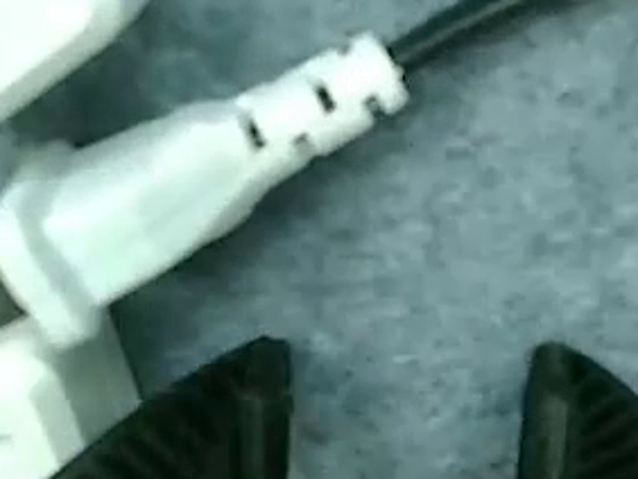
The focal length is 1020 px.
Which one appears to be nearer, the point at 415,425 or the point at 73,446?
the point at 73,446

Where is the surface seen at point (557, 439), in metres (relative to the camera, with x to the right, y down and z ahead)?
(0.025, 0.021, 0.108)

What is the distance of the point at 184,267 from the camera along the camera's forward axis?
11.3 cm

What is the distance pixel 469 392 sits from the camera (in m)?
0.121

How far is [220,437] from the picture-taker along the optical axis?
10.5 cm

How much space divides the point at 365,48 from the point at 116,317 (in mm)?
45

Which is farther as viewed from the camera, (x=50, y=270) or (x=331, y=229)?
(x=331, y=229)

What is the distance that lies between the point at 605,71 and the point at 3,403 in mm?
67

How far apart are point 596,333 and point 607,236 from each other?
0.013 m

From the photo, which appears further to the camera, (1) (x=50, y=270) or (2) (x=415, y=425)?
(2) (x=415, y=425)

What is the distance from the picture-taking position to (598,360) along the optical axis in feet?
0.386

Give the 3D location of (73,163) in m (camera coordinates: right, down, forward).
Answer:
(-0.023, -0.007, 0.097)

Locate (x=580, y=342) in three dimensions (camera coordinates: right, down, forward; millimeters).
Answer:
(30, 12, 116)

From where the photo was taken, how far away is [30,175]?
9.6cm

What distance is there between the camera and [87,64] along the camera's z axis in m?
0.102

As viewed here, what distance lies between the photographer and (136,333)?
0.387 feet

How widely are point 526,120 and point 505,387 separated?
0.034 metres

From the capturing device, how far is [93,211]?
90 millimetres

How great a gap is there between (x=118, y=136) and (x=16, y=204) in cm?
1.3

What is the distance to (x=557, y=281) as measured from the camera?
11.2 centimetres

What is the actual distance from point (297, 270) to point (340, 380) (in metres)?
0.016
